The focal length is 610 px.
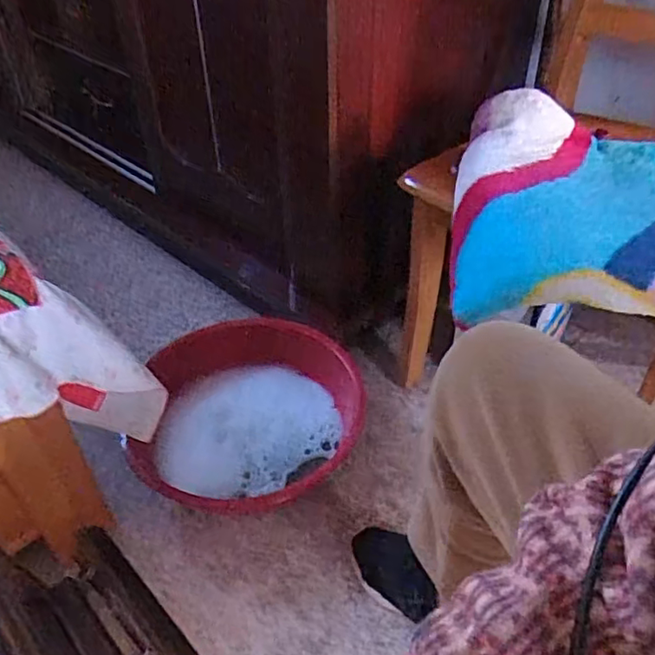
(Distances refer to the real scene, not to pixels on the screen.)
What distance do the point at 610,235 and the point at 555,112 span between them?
0.895 feet

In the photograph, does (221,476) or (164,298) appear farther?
(164,298)

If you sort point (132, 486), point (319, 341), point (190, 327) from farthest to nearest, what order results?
point (190, 327)
point (319, 341)
point (132, 486)

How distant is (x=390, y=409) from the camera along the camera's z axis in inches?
45.70

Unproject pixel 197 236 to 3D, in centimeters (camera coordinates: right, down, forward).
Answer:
(-29.4, -20.8, 139.5)

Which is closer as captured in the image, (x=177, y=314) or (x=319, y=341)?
(x=319, y=341)

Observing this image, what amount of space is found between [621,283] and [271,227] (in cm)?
69.3

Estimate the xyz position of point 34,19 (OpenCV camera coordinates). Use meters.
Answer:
(-0.799, -0.840, 1.674)

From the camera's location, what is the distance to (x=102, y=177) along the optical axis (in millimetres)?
1701

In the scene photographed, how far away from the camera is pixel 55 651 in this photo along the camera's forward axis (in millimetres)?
489

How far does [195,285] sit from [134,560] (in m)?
0.697

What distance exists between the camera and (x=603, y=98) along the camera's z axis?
115.2 centimetres

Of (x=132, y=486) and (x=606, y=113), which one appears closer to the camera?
(x=132, y=486)

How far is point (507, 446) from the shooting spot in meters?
0.507

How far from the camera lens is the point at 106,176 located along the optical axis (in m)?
1.691

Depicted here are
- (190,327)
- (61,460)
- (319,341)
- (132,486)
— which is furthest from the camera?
(190,327)

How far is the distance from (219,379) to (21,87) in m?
1.413

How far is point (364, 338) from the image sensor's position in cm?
128.7

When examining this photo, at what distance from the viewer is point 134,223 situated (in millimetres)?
1705

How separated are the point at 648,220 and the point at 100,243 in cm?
133.7

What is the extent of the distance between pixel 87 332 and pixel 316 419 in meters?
0.552

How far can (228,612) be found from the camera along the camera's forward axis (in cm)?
89.2

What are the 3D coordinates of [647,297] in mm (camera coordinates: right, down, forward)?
(333, -31, 638)
